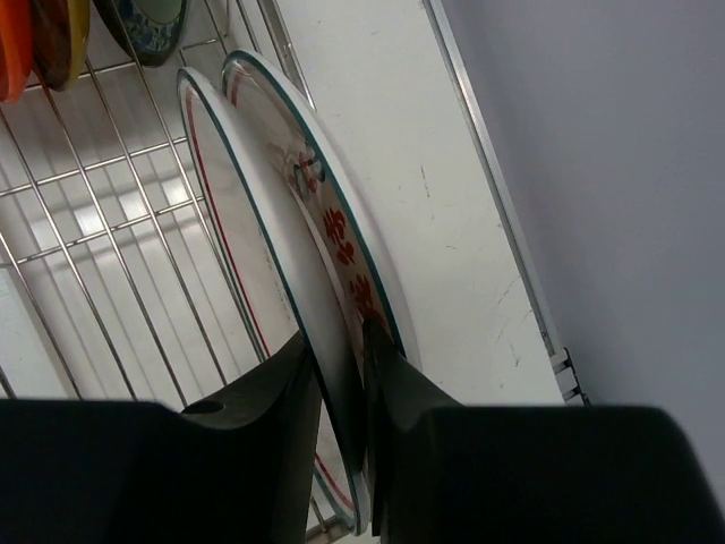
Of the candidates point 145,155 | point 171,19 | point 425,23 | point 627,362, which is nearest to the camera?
point 171,19

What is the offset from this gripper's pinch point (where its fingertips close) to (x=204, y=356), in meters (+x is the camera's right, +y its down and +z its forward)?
(-0.102, 0.036, 0.153)

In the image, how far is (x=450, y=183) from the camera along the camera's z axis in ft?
1.191

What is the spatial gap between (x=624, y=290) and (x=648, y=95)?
0.150 m

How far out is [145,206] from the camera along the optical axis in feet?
0.958

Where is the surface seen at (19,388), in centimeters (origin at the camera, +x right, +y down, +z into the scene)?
(-22.1, 7.1, 28.3)

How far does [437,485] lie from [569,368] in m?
0.445

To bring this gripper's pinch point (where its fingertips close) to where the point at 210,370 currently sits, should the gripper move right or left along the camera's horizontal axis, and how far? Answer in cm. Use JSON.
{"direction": "left", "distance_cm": 9.9}

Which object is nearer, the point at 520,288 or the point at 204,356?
the point at 204,356

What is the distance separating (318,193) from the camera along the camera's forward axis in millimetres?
116

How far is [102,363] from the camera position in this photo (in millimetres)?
293

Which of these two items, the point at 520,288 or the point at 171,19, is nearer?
the point at 171,19

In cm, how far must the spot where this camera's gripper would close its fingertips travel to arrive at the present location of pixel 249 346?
17.8

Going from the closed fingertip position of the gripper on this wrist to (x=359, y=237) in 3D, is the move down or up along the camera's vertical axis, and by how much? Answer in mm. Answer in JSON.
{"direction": "up", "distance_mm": 27}

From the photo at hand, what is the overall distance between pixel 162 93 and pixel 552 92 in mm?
283

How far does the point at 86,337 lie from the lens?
0.291m

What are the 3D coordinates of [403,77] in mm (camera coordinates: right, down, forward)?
(32, -159, 350)

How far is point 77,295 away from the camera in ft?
0.946

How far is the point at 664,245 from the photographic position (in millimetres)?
309

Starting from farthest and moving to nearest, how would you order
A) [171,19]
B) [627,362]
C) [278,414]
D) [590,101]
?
[627,362], [590,101], [171,19], [278,414]

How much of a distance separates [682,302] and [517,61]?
221 mm

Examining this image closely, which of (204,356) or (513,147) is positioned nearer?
(204,356)

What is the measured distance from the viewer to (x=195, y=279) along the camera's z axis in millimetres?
300

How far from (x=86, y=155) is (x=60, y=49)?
102mm

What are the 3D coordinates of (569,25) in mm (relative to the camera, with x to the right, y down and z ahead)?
(143, -175, 303)

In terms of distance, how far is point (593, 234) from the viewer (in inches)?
14.04

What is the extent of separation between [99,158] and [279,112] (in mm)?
219
